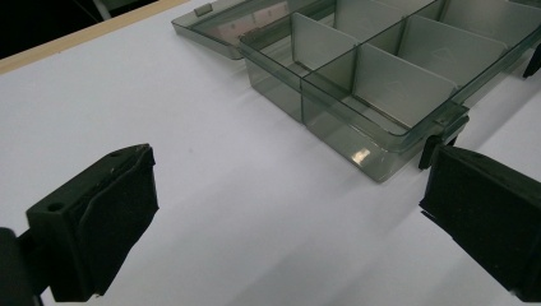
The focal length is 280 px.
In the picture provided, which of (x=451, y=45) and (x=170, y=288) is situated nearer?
(x=170, y=288)

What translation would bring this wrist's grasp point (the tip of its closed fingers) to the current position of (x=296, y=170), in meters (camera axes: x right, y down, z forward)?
(0.006, 0.004, 0.055)

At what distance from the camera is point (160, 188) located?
0.557 feet

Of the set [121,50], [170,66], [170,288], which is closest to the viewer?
[170,288]

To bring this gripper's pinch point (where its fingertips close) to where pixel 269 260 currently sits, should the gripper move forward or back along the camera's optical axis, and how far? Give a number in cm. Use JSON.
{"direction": "forward", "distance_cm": 2.3}

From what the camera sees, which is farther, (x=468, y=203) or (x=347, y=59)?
(x=347, y=59)

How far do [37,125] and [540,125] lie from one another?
357mm

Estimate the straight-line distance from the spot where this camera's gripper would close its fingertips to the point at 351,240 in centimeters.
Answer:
5.4

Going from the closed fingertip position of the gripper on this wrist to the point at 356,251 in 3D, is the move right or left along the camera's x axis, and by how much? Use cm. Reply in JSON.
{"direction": "right", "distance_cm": 3.2}

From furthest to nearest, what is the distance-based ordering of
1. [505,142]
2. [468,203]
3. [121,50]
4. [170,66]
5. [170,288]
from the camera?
[121,50] > [170,66] > [505,142] > [170,288] > [468,203]

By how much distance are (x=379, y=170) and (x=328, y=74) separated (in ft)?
0.213

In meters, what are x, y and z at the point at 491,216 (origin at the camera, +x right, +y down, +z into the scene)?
(0.053, 0.015, 0.065)

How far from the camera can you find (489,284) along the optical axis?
11.8cm

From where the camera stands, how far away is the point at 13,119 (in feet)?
0.754

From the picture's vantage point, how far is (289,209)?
0.152 meters

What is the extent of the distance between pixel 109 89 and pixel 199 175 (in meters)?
0.139

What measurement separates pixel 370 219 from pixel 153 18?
329mm

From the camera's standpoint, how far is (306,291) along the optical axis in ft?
0.409

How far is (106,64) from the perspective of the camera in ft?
0.889

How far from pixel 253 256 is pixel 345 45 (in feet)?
0.467

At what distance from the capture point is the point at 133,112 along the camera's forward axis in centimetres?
21.8

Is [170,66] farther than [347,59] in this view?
Yes

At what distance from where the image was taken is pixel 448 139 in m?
0.141

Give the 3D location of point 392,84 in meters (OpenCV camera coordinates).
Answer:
(0.075, -0.041, 0.167)

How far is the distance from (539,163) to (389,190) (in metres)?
0.085

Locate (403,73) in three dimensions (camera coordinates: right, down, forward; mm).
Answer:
(77, -45, 156)

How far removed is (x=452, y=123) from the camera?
0.135 metres
